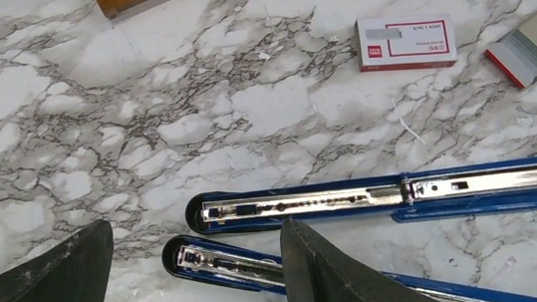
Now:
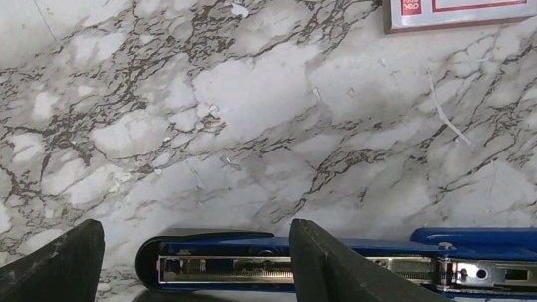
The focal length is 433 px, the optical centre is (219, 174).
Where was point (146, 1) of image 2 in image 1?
[204, 49]
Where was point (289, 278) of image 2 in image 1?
[294, 214]
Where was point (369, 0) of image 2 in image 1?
[348, 52]
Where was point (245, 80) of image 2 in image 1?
[266, 97]
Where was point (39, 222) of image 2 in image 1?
[112, 188]
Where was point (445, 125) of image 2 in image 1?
[406, 130]
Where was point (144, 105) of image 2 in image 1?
[197, 111]
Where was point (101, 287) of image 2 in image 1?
[151, 238]
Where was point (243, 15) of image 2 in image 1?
[266, 58]
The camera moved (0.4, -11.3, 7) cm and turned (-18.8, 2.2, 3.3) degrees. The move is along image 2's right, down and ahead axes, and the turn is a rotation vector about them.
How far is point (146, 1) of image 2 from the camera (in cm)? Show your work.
In image 1: (204, 49)
Lens distortion: small
Corrected for the turn = (204, 49) rotated by (18.8, -2.2, -3.3) degrees = (170, -127)
Shift in y = -127 − 1 = -128 px
Pixels from centre = -127 − 174 = -301 px
Depth = (focal length × move down − pixels from centre × move ahead) ÷ shift = (433 × (-11.3) − (-301) × 7) ÷ (-128) = (-4892.9 − (-2107)) ÷ (-128) = -2785.9 ÷ (-128) = 21.8 cm
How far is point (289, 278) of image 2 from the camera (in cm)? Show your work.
In image 1: (294, 214)
Lens distortion: small
Corrected for the turn = (294, 214) rotated by (18.8, -2.2, -3.3) degrees = (277, 66)
Shift in y = 66 − 278 = -212 px
Pixels from centre = 66 − 174 = -108 px
Depth = (focal length × move down − pixels from centre × move ahead) ÷ shift = (433 × (-11.3) − (-108) × 7) ÷ (-212) = (-4892.9 − (-756)) ÷ (-212) = -4136.9 ÷ (-212) = 19.5 cm
